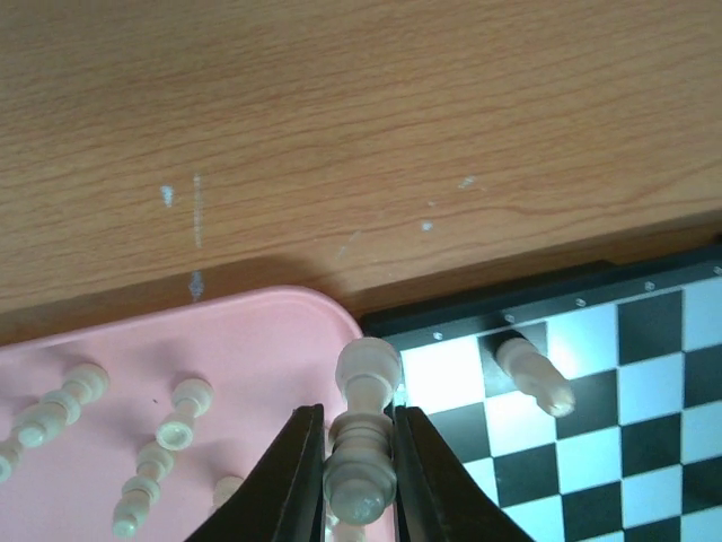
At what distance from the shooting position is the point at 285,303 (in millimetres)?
188

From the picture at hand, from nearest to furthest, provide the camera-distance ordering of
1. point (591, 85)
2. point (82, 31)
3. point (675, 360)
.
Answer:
point (82, 31) < point (591, 85) < point (675, 360)

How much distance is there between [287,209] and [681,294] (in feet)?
0.577

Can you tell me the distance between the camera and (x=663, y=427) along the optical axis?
0.211m

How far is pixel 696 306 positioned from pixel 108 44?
10.39 inches

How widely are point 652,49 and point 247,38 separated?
0.163 meters

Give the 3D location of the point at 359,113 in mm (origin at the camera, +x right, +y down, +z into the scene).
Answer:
(1, -63, 175)

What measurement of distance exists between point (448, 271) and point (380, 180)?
1.99 inches

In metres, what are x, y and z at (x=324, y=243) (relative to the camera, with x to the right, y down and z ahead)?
(-0.014, -0.013, 0.187)

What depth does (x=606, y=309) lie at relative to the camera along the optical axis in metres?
0.191

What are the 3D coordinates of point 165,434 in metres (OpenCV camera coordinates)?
(-0.073, 0.061, 0.167)

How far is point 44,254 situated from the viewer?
0.579ft

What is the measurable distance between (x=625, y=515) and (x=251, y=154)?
0.830 ft

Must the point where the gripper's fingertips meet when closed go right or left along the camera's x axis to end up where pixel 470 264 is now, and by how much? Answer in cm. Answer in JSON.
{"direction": "right", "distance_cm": 5.0}

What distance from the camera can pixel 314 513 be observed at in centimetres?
7.5

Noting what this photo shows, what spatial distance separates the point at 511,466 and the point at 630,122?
164mm

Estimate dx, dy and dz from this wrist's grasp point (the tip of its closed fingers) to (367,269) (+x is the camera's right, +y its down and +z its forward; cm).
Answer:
(0.4, -3.6, 9.7)

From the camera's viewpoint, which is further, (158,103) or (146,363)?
(146,363)

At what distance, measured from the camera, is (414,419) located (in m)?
0.083

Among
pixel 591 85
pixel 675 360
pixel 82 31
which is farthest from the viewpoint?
pixel 675 360

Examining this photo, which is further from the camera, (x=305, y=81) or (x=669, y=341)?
(x=669, y=341)

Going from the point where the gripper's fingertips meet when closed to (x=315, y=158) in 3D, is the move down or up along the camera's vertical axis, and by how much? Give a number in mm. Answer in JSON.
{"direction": "up", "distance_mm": 80}

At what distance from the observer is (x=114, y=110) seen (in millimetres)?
165

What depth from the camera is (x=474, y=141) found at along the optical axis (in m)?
0.182

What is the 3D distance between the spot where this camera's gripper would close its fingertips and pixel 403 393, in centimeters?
10.0

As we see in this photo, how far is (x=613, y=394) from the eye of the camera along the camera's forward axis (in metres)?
0.203
